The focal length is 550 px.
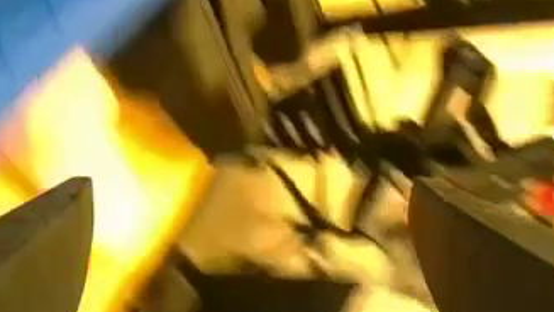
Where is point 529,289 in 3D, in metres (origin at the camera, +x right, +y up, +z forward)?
(0.033, -0.018, 0.080)

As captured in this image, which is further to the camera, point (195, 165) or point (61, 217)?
point (195, 165)

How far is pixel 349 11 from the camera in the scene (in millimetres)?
720

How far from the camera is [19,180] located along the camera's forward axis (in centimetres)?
39.3

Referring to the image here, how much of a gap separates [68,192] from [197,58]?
402mm

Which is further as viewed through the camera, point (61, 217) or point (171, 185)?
point (171, 185)

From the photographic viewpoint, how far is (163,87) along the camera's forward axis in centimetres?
51.4

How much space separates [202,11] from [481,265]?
41.0 centimetres

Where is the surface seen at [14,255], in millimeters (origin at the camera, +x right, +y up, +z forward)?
(-34, -13, 69)

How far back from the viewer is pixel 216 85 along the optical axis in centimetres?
51.3

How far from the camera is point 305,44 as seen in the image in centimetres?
64.9

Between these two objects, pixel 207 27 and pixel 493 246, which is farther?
pixel 207 27

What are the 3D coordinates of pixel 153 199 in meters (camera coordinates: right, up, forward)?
(-0.121, -0.042, 0.530)

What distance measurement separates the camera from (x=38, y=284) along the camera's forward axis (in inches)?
3.02

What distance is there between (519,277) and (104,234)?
17.30 inches

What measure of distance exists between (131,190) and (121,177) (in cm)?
1.9

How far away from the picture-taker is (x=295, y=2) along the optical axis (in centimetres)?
60.8

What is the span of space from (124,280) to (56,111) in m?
0.177

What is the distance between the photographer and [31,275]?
7.4 centimetres

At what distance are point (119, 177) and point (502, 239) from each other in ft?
1.445

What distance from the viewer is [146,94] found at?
0.523m
